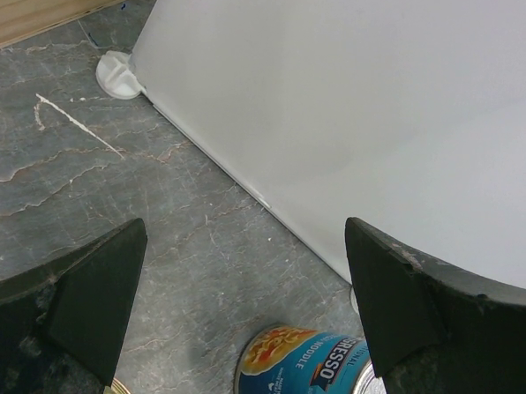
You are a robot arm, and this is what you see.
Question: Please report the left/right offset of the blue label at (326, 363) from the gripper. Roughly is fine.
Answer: right by 2 in

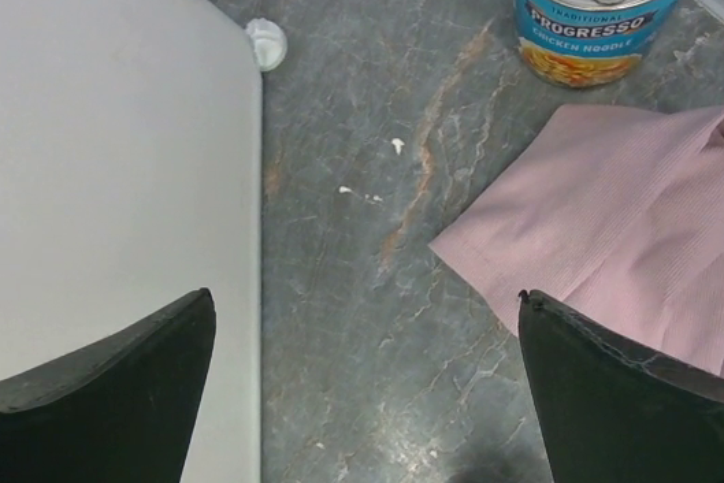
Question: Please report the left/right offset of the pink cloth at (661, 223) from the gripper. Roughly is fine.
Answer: right by 6 in

